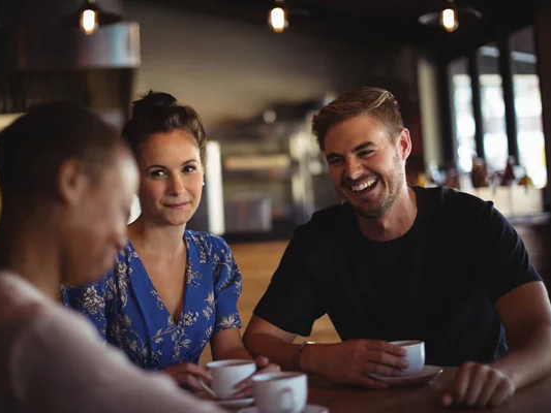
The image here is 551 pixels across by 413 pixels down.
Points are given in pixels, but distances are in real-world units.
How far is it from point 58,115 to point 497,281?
1227 mm

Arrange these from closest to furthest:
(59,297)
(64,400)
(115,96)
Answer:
(64,400), (59,297), (115,96)

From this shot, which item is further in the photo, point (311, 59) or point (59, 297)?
point (311, 59)

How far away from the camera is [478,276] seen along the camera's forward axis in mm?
1779

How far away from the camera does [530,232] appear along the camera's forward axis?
3.61 meters

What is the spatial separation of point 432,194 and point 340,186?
0.84 ft

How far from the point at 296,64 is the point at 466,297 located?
597 centimetres

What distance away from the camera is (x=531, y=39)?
5.28 m

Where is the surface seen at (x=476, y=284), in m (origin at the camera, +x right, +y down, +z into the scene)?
(0.51, 0.20, 1.78)

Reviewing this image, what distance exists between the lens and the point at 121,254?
1.79 m

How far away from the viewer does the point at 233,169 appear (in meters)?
7.00

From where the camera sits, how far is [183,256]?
191cm

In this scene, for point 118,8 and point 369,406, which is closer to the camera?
point 369,406

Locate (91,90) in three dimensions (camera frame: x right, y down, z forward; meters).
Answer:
(-1.66, -1.05, 6.31)

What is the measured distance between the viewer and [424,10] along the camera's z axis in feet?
21.2

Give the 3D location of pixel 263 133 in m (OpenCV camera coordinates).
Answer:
(-0.12, -0.73, 7.04)

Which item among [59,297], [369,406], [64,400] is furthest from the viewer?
[59,297]

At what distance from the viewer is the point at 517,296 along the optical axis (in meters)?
1.66

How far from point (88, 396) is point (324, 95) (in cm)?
705

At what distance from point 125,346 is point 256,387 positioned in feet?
2.47

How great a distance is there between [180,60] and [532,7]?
3539 millimetres

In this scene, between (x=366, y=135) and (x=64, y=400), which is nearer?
(x=64, y=400)

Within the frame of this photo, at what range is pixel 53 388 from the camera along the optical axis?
570 mm
